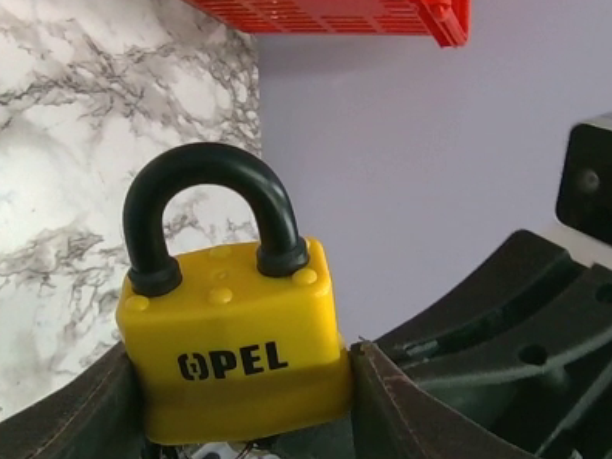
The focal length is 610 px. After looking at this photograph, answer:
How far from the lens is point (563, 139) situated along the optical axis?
65.8 cm

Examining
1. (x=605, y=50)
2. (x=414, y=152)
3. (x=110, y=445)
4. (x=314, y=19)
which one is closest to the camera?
(x=110, y=445)

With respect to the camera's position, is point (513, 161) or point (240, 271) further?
point (513, 161)

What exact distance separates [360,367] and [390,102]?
2.054 ft

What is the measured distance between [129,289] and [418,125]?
2.057 ft

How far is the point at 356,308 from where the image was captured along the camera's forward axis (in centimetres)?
76.7

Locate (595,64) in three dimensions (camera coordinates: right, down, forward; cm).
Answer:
(29.3, -16.6, 63.8)

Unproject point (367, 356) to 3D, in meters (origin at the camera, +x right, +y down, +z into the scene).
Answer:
(0.013, 0.027, 0.130)

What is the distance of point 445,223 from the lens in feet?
2.342

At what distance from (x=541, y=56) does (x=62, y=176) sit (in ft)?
1.632

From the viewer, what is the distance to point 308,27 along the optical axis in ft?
2.048

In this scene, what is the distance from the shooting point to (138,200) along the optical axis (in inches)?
4.31

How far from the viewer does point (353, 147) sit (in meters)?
0.745

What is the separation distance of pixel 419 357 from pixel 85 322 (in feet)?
1.158

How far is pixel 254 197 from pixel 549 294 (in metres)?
0.129

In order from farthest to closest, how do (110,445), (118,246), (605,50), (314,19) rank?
(605,50) → (314,19) → (118,246) → (110,445)

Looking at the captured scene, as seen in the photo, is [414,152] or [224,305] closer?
[224,305]

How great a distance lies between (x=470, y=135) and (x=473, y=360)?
55.6cm

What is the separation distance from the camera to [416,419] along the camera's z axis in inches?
3.66

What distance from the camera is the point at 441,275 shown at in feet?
2.370

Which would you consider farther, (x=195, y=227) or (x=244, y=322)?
(x=195, y=227)

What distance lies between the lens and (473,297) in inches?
7.85

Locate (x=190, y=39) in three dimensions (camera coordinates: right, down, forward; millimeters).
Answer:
(-112, -183, 596)
